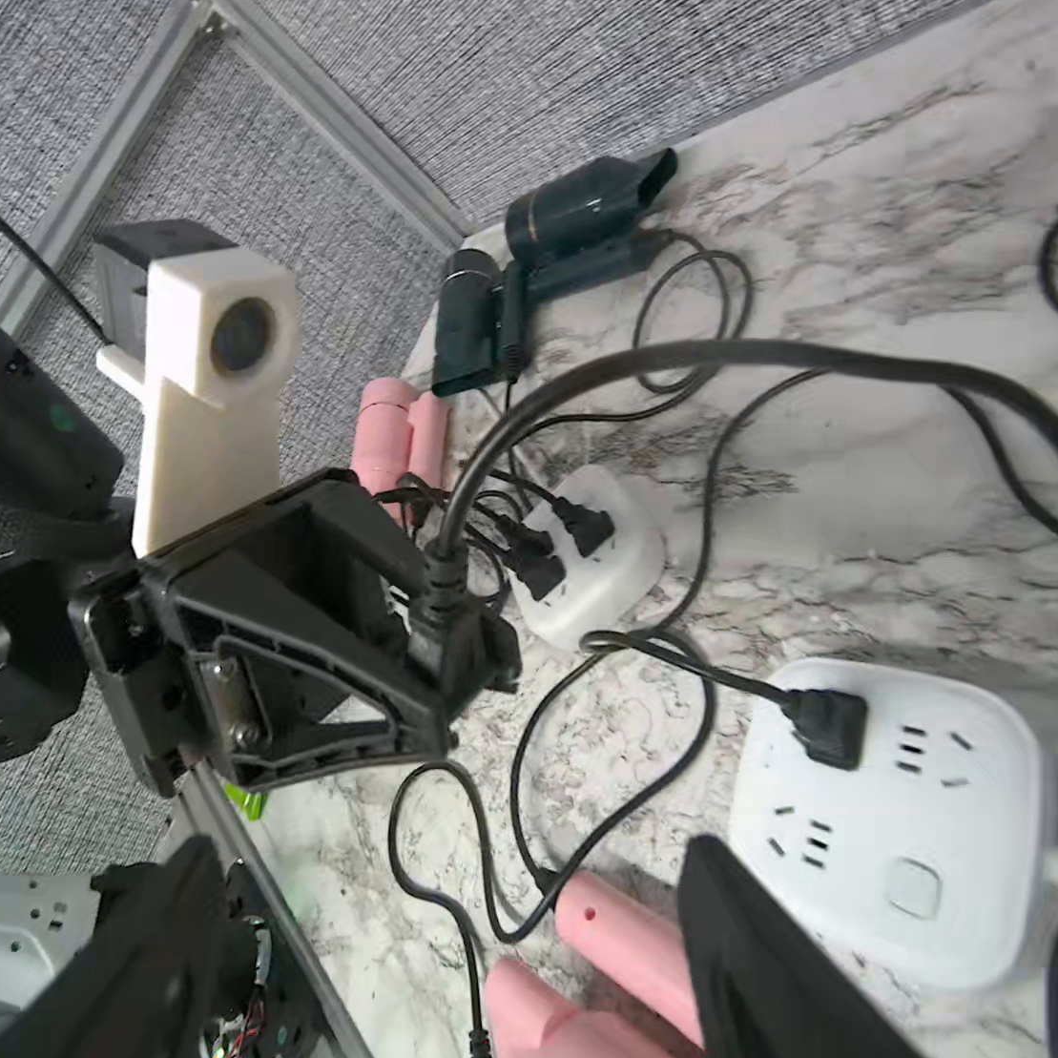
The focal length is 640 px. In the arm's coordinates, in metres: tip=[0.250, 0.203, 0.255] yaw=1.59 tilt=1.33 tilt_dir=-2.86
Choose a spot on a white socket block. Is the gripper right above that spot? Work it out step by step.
White socket block: at (894, 852)
Going straight down, the gripper lands at: (970, 1045)
Error right in the image ≈ 0.007 m, after correcting for the viewing angle (in raw pixels, the point is left of the landing spot)
Error up in the image ≈ 0.049 m
Image right, in the arm's axes = (cos(yaw), sin(yaw)) = (cos(1.59), sin(1.59)) = (-0.019, 1.000)
Image up, in the arm's axes = (-sin(yaw), cos(yaw)) = (-1.000, -0.019)
Move = error right × image right + error up × image up = 0.007 × (-0.019, 1.000) + 0.049 × (-1.000, -0.019) = (-0.049, 0.006) m
Target = tip + move = (0.250, 0.203) + (-0.049, 0.006) = (0.201, 0.209) m
Distance to move = √((-0.049)² + 0.006²) = 0.049 m
Lined up (within 0.02 m)? 0.049 ≥ 0.02, so no
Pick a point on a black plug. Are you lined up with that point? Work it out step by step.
Black plug: at (824, 713)
Going straight down, the gripper lands at: (970, 1045)
Error right in the image ≈ 0.009 m, after correcting for the viewing angle (in raw pixels, the point is left of the landing spot)
Error up in the image ≈ 0.091 m
Image right, in the arm's axes = (cos(yaw), sin(yaw)) = (cos(1.59), sin(1.59)) = (-0.019, 1.000)
Image up, in the arm's axes = (-sin(yaw), cos(yaw)) = (-1.000, -0.019)
Move = error right × image right + error up × image up = 0.009 × (-0.019, 1.000) + 0.091 × (-1.000, -0.019) = (-0.091, 0.007) m
Target = tip + move = (0.250, 0.203) + (-0.091, 0.007) = (0.159, 0.210) m
Distance to move = √((-0.091)² + 0.007²) = 0.091 m
Lined up (within 0.02 m)? 0.091 ≥ 0.02, so no
